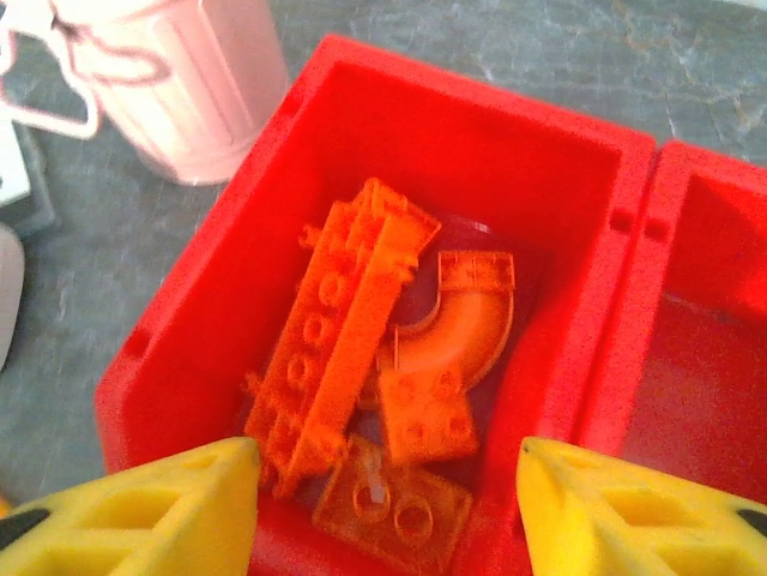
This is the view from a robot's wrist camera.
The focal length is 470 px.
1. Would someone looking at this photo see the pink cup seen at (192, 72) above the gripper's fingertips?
Yes.
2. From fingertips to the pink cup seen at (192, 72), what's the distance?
16.4 centimetres.
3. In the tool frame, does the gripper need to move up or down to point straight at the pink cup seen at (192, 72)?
Up.
